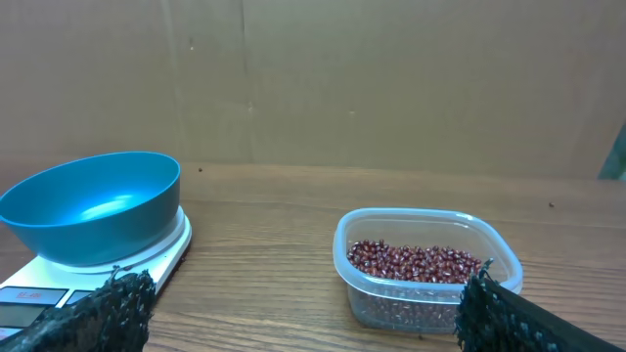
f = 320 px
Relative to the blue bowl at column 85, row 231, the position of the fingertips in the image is lower.
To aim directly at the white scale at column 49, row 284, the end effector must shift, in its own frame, down.
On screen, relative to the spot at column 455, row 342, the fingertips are higher.
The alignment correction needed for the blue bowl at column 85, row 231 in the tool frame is 0.200 meters left and 0.091 meters down.
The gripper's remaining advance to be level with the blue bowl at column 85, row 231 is 0.160 meters.
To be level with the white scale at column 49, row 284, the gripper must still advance 0.166 meters.
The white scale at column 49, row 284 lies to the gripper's left.
